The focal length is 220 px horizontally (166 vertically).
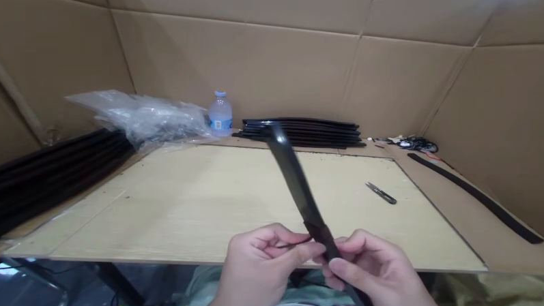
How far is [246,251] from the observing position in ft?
0.72

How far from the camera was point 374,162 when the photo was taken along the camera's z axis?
642 millimetres

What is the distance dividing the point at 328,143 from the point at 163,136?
527mm

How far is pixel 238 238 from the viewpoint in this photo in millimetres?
234

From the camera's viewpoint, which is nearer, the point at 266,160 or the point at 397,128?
the point at 266,160

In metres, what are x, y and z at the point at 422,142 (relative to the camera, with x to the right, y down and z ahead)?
(0.564, -0.051, 0.742)

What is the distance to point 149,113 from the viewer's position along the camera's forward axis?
57.9cm

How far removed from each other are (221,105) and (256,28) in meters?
0.32

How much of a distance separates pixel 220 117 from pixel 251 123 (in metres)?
0.10

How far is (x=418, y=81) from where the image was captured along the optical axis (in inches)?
25.73

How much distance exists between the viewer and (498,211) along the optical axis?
43.5 centimetres

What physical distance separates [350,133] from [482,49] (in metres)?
0.51

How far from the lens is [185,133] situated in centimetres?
68.9

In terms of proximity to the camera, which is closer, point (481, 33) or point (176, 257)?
point (176, 257)

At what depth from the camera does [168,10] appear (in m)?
0.63

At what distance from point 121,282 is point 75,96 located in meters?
0.78

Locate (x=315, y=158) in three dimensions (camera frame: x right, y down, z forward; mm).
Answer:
(136, 21, 650)

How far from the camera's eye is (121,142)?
634mm

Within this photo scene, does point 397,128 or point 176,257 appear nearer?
point 176,257

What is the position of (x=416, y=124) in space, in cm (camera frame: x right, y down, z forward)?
(55.4, -14.4, 76.0)

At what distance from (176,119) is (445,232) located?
2.583ft
